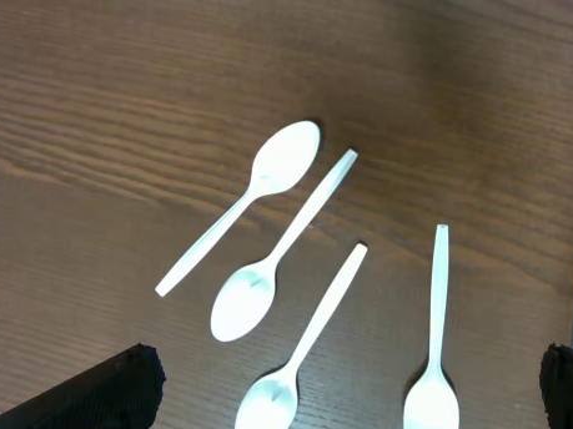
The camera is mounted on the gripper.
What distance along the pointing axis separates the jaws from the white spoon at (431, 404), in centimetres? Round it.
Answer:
13
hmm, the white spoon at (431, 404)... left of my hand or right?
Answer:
right
